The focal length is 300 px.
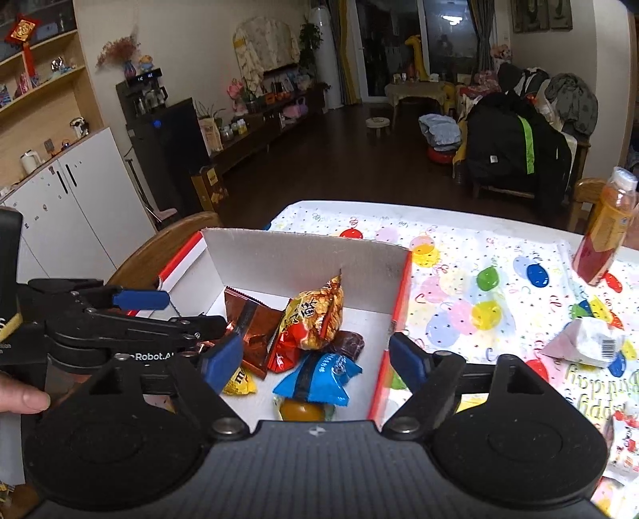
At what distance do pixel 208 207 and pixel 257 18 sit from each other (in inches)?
95.10

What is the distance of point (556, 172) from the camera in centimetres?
123.4

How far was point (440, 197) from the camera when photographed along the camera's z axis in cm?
181.9

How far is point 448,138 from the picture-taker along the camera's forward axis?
2.05 m

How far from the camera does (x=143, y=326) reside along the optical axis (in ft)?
0.52

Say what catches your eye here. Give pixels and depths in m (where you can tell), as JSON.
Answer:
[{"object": "blue packet", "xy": [318, 377], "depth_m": 0.256}, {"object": "white wrapped snack", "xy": [587, 341]}]

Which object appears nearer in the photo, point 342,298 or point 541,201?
point 342,298

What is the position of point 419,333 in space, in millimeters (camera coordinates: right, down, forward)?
(122, 79, 332)

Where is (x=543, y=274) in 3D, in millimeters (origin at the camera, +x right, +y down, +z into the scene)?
(342, 12, 354)

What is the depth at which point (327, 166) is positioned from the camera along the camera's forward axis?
2450mm

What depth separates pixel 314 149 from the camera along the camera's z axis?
284.6cm

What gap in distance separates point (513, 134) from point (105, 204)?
2414 millimetres

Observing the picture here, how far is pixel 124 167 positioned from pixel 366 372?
1.88 metres

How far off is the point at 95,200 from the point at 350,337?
1773 millimetres

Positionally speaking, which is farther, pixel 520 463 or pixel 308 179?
pixel 308 179

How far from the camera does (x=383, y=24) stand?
10.773 feet

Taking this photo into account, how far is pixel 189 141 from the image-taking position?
194.5 centimetres

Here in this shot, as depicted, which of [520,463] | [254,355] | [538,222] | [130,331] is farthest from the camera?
[538,222]
